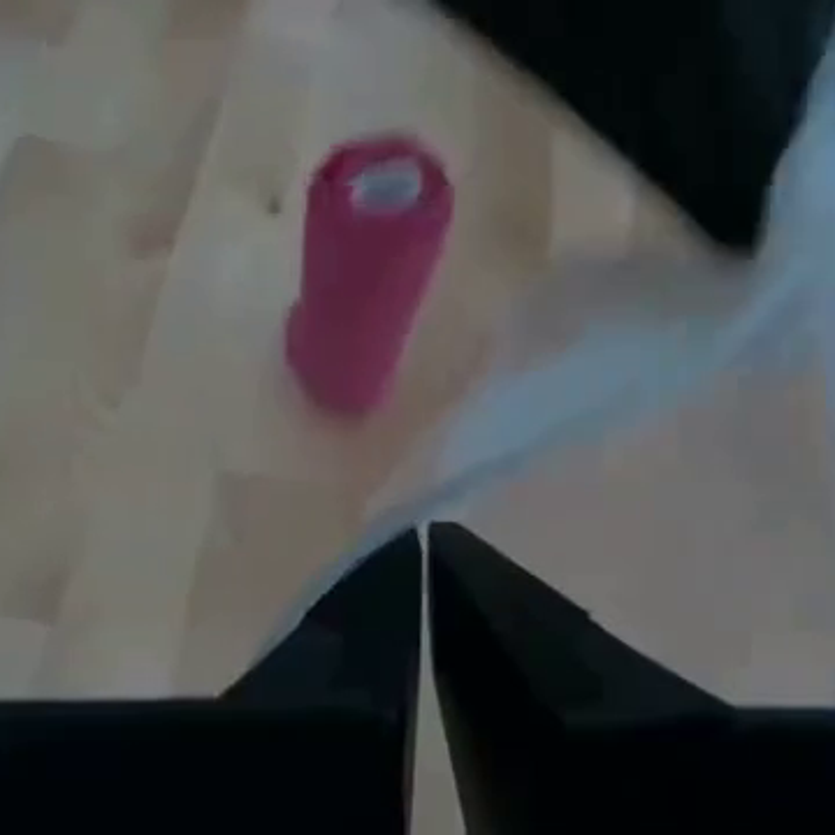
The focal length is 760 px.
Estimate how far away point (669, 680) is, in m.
0.063
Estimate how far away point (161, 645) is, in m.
0.258
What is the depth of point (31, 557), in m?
0.264
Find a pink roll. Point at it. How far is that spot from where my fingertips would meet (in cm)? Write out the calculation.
Where the fingertips would meet: pixel (423, 549), depth ≈ 10.9 cm
Pink roll: pixel (381, 189), depth ≈ 22.4 cm
Ahead = object depth - fingertip depth = 22.4 - 10.9 = 11.5 cm
Right of the fingertips ≈ -0.1 cm
Down from the fingertips ≈ -8.8 cm
Straight-line distance = sqrt(ahead^2 + right^2 + down^2) = sqrt(11.5^2 + (-0.1)^2 + (-8.8)^2) = 14.5 cm
